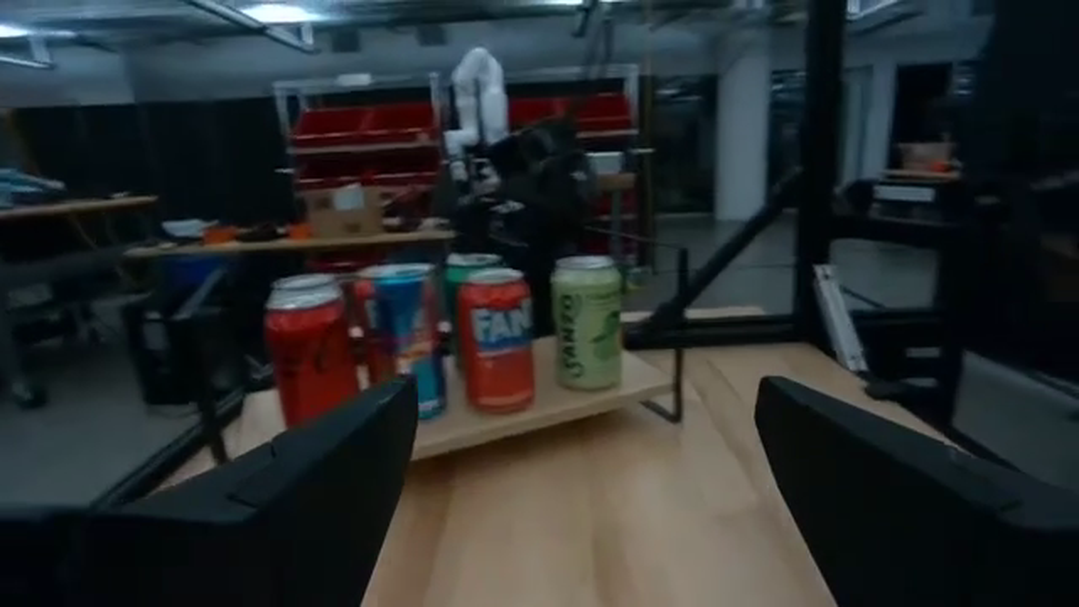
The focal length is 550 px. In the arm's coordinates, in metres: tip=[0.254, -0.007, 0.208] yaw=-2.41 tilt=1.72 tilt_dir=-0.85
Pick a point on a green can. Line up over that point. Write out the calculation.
Green can: at (585, 280)
Spot straight below the gripper: below the image
Error right in the image ≈ 0.027 m
Error up in the image ≈ 0.401 m
Image right, in the arm's axes = (cos(yaw), sin(yaw)) = (cos(-2.41), sin(-2.41)) = (-0.744, -0.668)
Image up, in the arm's axes = (-sin(yaw), cos(yaw)) = (0.668, -0.744)
Move = error right · image right + error up · image up = 0.027 · (-0.744, -0.668) + 0.401 · (0.668, -0.744) = (0.248, -0.316) m
Goal = tip + move = (0.254, -0.007) + (0.248, -0.316) = (0.502, -0.323) m
Distance to move = √(0.248² + (-0.316)²) = 0.402 m
Already lined up (within 0.02 m)? 0.402 ≥ 0.02, so no
